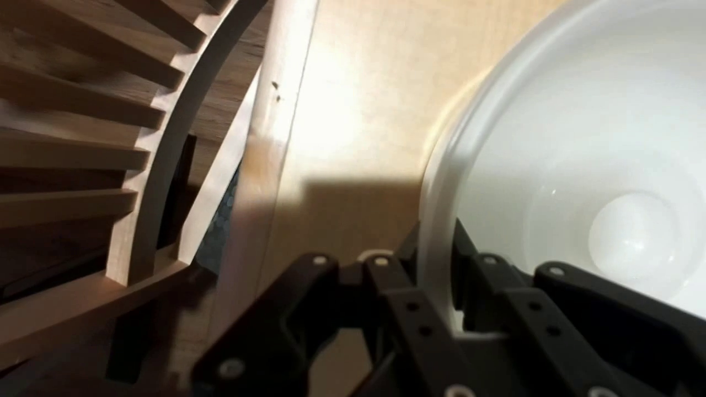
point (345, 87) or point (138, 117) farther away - point (138, 117)
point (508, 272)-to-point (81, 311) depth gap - 0.263 m
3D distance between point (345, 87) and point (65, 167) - 0.272 m
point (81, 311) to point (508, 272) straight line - 0.413 m
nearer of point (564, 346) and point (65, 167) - point (564, 346)
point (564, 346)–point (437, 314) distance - 0.027 m
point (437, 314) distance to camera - 0.096 m
